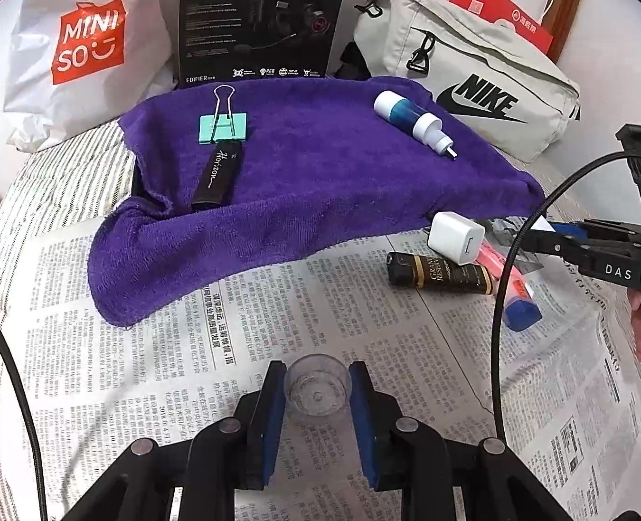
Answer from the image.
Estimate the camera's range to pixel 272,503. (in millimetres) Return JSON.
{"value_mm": 86}

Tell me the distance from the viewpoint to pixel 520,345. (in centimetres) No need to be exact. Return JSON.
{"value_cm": 16}

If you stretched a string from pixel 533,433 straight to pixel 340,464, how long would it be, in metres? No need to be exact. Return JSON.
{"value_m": 0.12}

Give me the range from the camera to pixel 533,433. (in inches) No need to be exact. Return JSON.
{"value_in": 4}

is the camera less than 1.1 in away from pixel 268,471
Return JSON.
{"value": false}

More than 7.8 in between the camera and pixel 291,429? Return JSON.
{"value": false}

